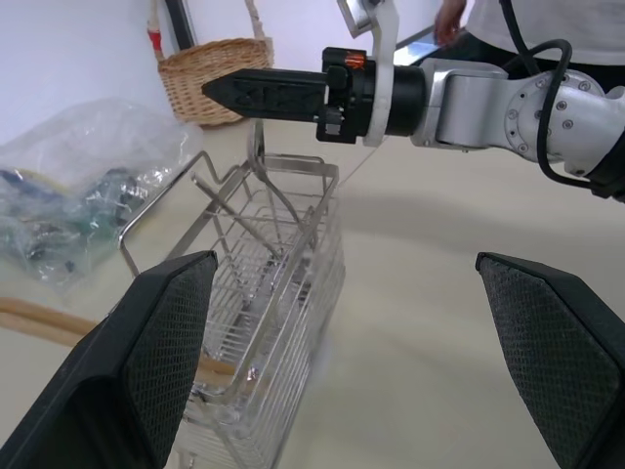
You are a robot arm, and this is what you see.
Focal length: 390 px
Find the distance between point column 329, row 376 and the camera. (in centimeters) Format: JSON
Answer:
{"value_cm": 31.5}
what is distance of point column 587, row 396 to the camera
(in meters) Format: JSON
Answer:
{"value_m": 0.063}
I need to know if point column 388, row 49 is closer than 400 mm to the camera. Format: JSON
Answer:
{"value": true}
